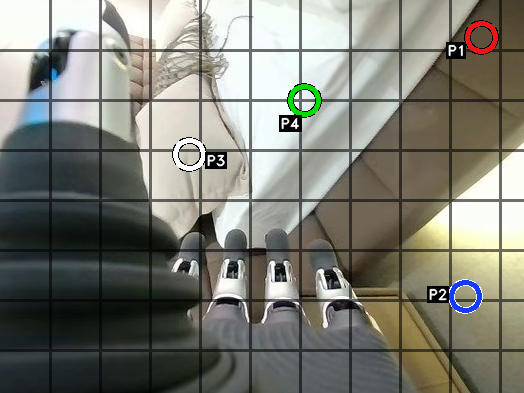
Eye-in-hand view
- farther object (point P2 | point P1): Point P2
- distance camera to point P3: 31.8in
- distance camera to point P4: 23.4in
